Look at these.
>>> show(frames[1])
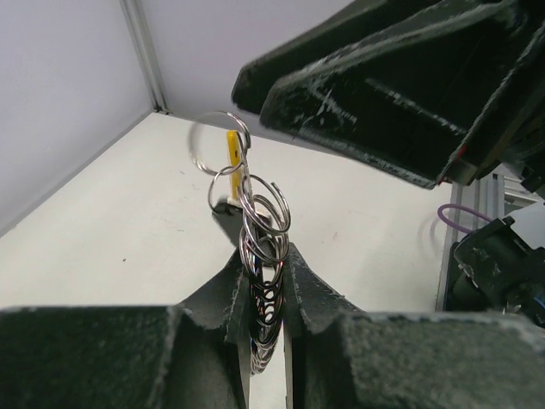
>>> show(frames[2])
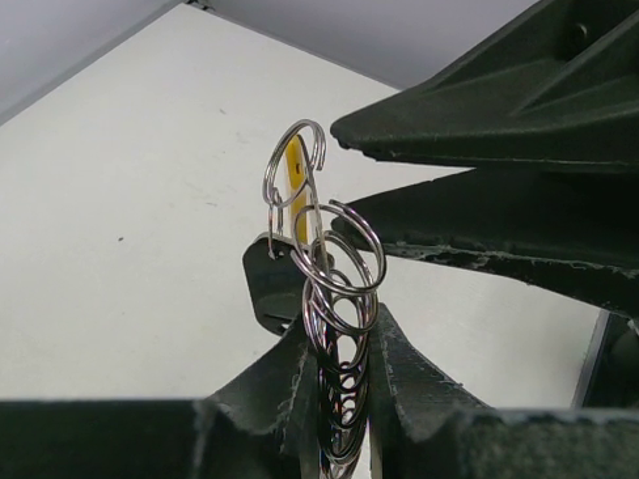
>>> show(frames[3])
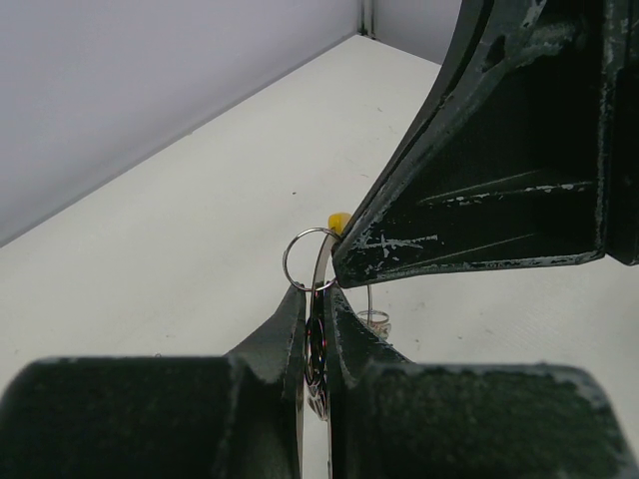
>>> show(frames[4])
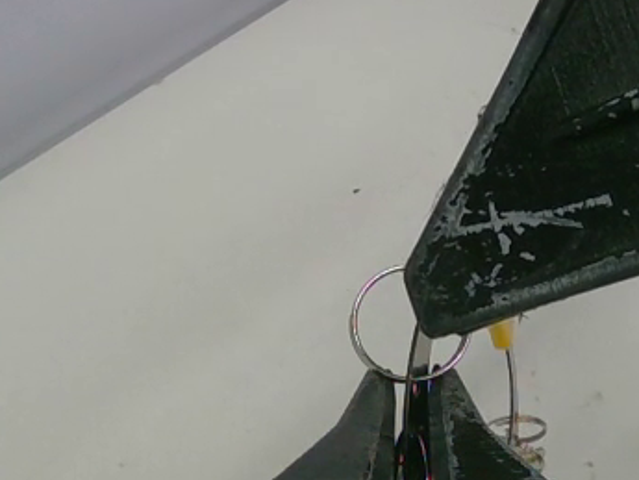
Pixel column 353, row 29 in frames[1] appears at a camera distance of 12.2 cm.
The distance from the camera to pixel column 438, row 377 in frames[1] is 3.0 cm.
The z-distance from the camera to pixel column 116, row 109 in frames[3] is 56.9 cm.
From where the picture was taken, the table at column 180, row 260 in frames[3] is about 48.8 cm away.
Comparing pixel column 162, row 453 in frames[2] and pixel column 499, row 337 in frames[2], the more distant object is pixel column 499, row 337 in frames[2].
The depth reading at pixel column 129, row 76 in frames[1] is 78.6 cm.
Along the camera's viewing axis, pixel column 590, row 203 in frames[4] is 10.8 cm out.
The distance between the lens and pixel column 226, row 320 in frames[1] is 6.5 cm.
